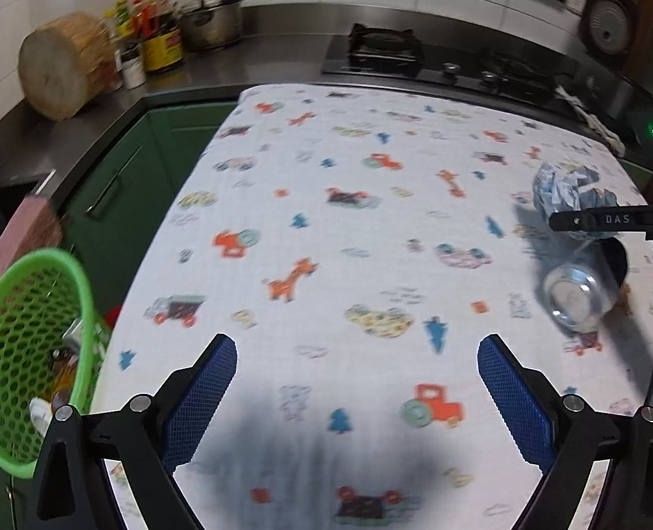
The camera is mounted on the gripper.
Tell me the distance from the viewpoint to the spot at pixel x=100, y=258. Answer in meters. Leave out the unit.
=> 0.546
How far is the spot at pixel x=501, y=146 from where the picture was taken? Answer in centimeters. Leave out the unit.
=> 40.9
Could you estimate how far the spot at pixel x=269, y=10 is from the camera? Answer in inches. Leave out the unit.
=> 31.8
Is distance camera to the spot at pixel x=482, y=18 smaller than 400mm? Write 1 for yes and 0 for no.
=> 0
